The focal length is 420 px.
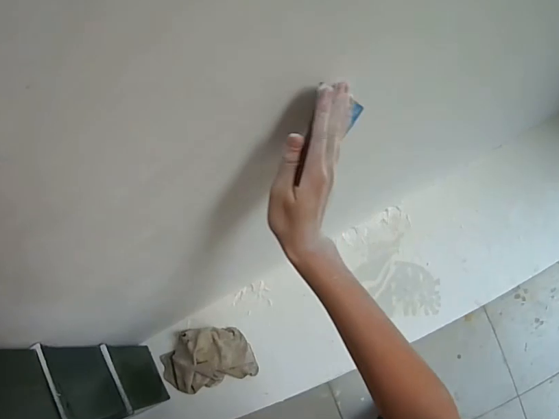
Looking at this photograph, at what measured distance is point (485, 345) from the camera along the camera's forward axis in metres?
1.241

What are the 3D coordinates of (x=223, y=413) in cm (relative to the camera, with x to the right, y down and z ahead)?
(-12.2, 44.9, 84.9)

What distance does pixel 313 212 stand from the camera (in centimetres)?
40.7

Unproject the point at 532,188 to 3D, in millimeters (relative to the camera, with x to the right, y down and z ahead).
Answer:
(557, -63, 815)

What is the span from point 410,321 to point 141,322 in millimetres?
552

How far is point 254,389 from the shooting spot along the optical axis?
851mm

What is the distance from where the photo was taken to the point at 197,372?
0.868 m

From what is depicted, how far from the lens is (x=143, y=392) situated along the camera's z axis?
0.889 metres

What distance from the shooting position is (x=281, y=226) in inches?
16.48

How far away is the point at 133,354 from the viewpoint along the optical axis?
36.82 inches

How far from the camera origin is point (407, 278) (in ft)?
2.781

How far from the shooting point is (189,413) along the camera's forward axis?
2.797 ft

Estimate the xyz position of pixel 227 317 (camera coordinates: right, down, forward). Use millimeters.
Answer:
(-114, 235, 900)
